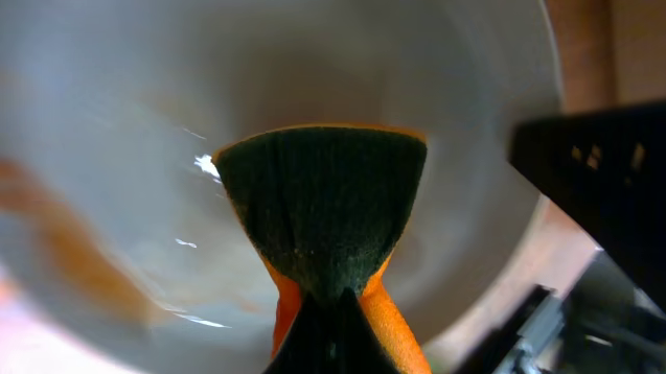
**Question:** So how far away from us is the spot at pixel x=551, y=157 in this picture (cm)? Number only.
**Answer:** 10.6

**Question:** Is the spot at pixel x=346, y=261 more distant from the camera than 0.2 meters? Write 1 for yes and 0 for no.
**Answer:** 0

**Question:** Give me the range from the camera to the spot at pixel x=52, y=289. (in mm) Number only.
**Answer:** 168

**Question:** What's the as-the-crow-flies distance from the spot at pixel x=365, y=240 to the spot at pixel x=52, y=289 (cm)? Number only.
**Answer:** 17.1

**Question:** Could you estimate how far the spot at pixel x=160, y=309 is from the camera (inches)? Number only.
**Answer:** 7.9

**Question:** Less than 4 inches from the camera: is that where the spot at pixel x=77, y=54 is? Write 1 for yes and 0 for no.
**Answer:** 0

